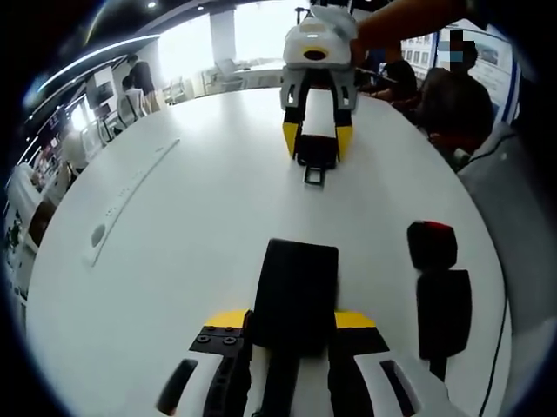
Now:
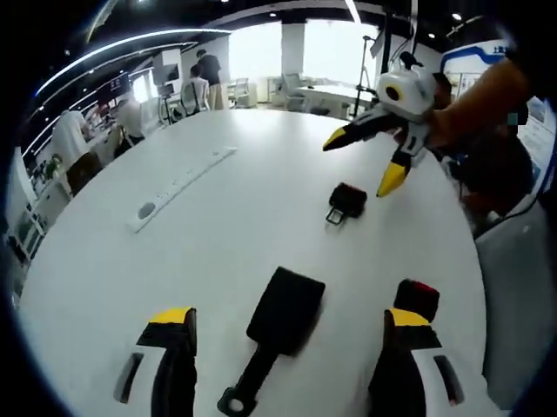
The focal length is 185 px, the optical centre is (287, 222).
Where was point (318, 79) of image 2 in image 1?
[253, 60]
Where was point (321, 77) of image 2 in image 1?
[256, 58]
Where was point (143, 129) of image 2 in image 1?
[87, 157]
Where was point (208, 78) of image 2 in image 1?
[142, 86]
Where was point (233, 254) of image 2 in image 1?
[201, 251]
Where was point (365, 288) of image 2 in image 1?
[373, 245]
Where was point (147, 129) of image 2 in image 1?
[91, 156]
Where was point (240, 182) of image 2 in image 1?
[190, 168]
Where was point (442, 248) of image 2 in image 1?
[432, 185]
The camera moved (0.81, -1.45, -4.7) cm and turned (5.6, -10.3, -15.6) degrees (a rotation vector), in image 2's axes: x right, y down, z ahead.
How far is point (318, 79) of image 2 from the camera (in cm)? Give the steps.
In image 1: (253, 60)
Lens distortion: too large to triangulate
Estimated depth ≈ 288.5 cm
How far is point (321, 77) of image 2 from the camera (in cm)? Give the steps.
In image 1: (256, 58)
Lens distortion: too large to triangulate
Estimated depth ≈ 300.6 cm
